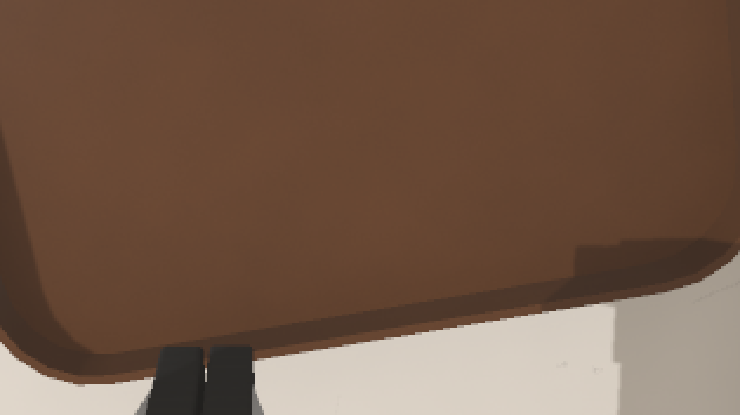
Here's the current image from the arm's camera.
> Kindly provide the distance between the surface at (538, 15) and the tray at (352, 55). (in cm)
4.5
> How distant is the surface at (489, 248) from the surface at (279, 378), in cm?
6.5
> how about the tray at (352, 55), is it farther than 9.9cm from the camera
yes
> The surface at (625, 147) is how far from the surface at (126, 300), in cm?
13.0
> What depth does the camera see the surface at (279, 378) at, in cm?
25.6
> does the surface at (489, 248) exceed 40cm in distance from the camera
no
